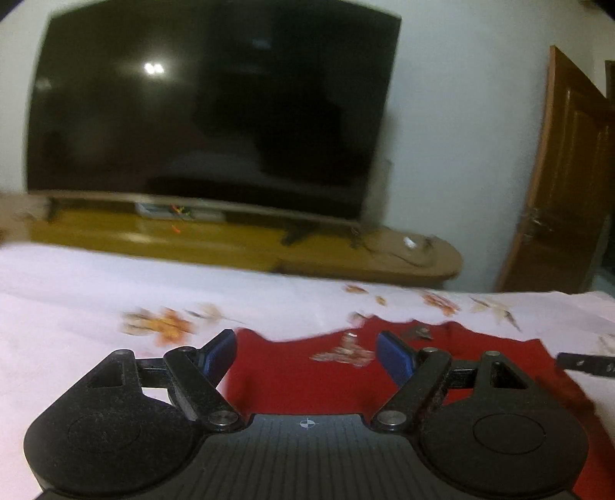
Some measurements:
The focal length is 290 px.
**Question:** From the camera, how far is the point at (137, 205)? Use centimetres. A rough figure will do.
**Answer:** Approximately 70 cm.

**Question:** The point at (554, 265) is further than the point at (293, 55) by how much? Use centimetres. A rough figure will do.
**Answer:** Approximately 62 cm.

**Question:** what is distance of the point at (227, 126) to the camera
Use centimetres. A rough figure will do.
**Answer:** Approximately 66 cm.

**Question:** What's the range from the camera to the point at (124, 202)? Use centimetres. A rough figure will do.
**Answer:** Approximately 72 cm.

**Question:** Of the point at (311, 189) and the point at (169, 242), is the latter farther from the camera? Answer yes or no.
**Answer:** No.

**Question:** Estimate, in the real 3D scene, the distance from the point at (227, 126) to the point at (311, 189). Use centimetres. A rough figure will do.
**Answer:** Approximately 28 cm.

